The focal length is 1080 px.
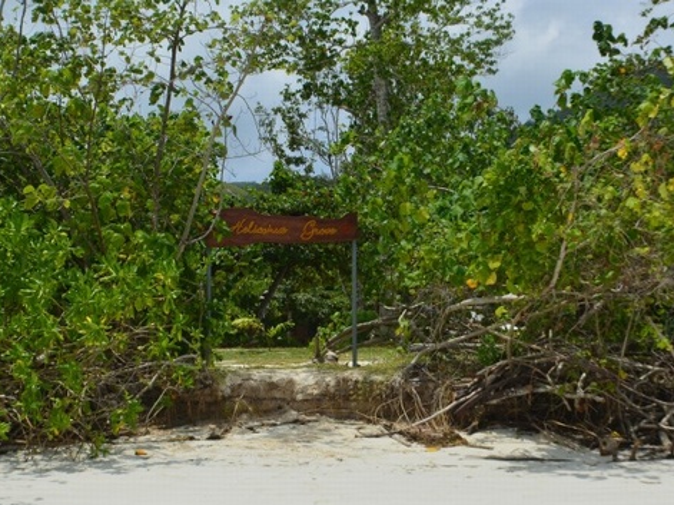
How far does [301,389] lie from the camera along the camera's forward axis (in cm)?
942

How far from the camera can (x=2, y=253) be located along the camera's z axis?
25.7ft

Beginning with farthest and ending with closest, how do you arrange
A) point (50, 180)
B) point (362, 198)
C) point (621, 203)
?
point (362, 198) → point (50, 180) → point (621, 203)

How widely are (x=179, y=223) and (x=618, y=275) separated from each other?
3.99 meters

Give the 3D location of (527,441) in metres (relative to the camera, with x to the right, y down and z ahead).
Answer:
(1.49, 1.48, 8.49)

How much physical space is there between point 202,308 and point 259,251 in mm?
5186

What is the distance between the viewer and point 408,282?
9539 millimetres

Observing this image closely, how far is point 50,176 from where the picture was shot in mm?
9781

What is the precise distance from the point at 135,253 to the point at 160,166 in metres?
1.19

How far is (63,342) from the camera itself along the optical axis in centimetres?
794

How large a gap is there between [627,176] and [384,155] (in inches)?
114

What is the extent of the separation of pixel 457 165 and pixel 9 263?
3.98 m

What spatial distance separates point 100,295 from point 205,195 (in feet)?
8.02

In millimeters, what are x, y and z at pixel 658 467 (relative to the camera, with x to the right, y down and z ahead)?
(2190, 1460, 7405)

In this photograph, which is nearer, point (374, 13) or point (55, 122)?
point (55, 122)

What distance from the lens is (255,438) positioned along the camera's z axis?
8699 mm

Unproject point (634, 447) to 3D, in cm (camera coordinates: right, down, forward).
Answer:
(213, 139, 780)

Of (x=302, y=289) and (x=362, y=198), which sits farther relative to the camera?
(x=302, y=289)

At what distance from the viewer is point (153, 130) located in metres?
9.99

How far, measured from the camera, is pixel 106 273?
27.7 ft

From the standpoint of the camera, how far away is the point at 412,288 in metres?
10.1

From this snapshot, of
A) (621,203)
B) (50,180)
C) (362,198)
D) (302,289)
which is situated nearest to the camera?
(621,203)

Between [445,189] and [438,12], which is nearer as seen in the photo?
[445,189]
